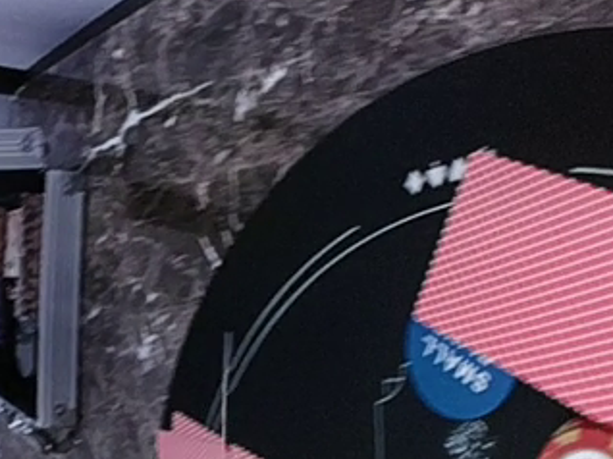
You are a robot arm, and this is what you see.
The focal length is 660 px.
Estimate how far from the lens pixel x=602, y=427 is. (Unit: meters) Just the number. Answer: 0.176
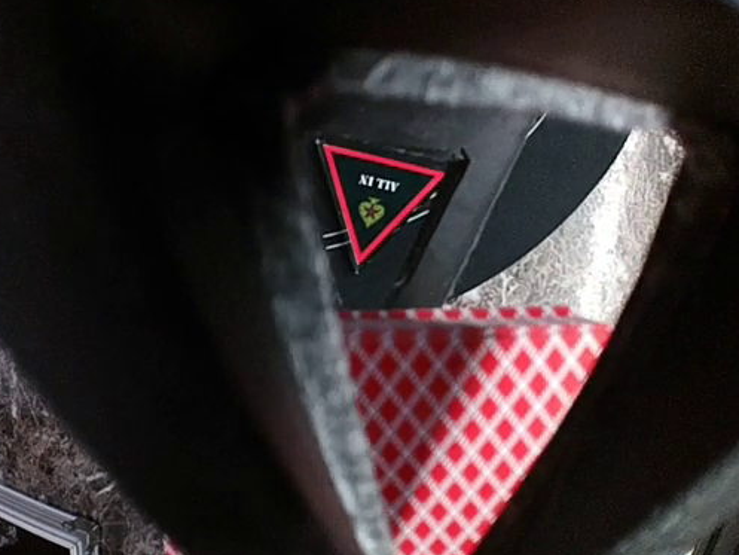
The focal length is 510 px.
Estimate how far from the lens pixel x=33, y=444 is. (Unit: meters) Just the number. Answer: 0.265
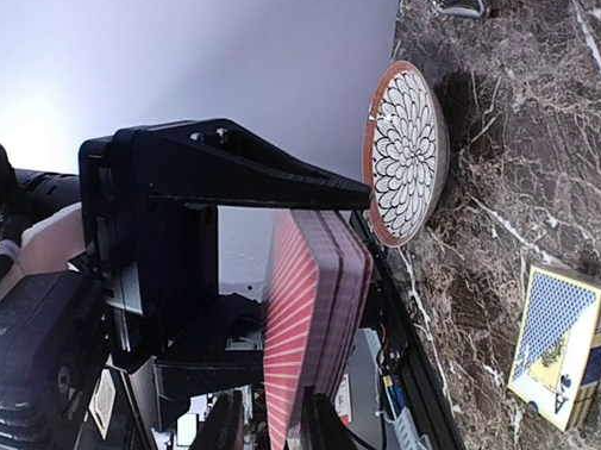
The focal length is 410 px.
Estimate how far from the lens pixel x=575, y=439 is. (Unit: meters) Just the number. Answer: 0.197
